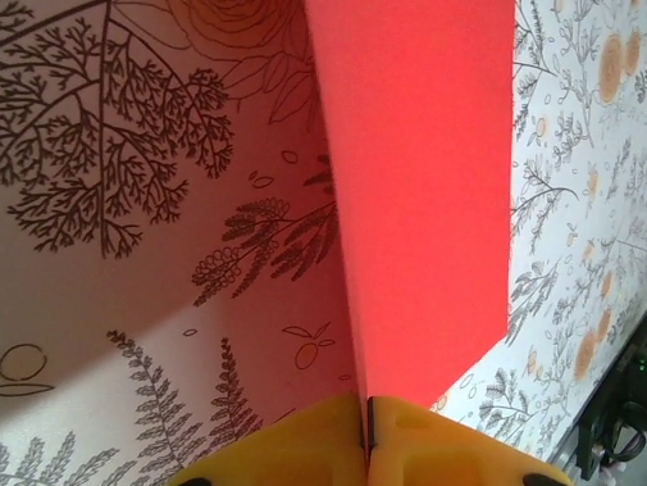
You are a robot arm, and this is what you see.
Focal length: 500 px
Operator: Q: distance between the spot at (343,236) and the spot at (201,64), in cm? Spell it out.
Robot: Six centimetres
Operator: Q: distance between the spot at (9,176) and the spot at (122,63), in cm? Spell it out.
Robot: Three centimetres
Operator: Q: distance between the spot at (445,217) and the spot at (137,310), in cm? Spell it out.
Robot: Twelve centimetres
